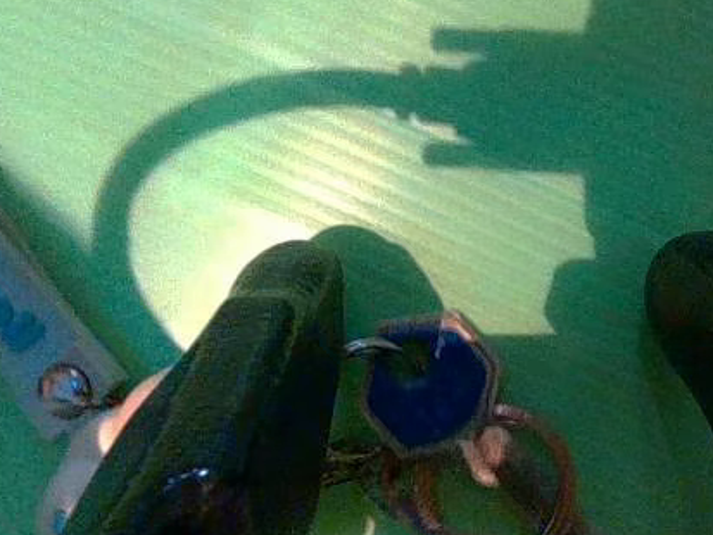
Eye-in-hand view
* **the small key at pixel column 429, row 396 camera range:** 10.2 centimetres.
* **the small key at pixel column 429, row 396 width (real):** 2.0 centimetres.
